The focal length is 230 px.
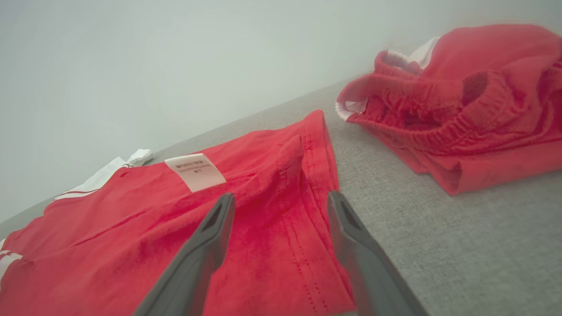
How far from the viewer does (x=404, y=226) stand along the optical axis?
0.13 metres

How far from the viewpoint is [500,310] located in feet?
0.30

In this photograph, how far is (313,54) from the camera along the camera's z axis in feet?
1.61

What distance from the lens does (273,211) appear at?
0.15 m

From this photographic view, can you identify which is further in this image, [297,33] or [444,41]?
[297,33]

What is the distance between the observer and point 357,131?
224mm

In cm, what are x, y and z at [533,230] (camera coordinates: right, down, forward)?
(13.0, 3.7, 11.1)

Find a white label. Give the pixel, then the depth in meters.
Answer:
[194,171], 0.148 meters

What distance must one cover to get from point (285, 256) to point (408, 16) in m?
0.52

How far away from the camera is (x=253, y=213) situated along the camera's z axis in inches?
5.99

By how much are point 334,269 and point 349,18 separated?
0.49 metres

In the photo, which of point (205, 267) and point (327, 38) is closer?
point (205, 267)

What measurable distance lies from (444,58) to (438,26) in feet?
1.20

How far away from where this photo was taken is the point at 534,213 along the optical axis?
11.8cm

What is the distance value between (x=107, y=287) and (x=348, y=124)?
0.23 metres

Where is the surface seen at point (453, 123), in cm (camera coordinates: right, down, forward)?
(9.9, -2.0, 13.4)

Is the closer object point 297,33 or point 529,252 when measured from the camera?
point 529,252

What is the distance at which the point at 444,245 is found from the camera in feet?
0.39
